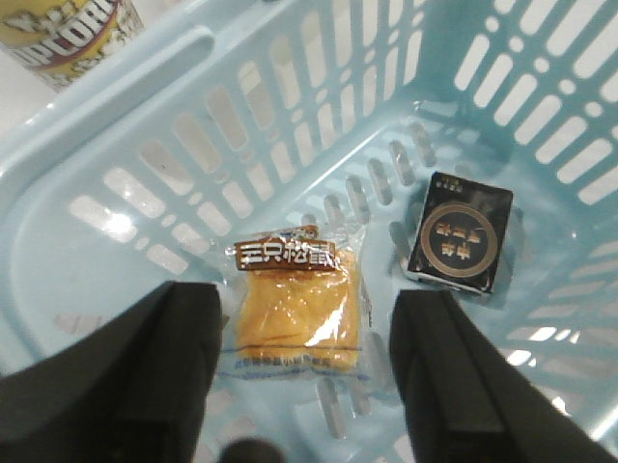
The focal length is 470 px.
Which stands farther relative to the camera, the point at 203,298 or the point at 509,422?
the point at 203,298

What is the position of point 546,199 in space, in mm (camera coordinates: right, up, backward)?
(167, 8, -336)

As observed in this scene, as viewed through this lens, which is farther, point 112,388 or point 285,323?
point 285,323

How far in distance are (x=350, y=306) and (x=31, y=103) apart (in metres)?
0.312

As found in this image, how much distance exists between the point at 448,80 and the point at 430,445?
30.8 centimetres

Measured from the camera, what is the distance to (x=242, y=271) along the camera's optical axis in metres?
0.282

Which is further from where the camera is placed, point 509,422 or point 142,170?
point 142,170

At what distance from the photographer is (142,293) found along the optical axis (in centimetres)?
27.2

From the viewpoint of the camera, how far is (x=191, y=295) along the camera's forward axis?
110 millimetres

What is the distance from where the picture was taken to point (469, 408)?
0.075m

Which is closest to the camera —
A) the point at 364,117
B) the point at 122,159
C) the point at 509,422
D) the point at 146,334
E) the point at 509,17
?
the point at 509,422

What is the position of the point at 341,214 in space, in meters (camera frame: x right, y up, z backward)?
(0.023, -0.003, -0.350)

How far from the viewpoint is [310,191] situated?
0.356 metres

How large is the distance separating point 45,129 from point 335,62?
15.1 centimetres

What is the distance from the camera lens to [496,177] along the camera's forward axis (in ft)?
1.137

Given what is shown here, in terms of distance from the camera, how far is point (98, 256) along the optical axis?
234 mm

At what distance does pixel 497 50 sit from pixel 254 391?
0.268 m

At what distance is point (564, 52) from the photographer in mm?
260

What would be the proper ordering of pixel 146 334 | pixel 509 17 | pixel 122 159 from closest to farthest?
pixel 146 334 → pixel 122 159 → pixel 509 17

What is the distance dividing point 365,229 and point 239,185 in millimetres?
102

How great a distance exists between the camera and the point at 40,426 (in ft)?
0.202

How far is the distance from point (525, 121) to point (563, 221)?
7.7 cm

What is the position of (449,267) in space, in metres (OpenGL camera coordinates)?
(0.090, -0.037, -0.305)
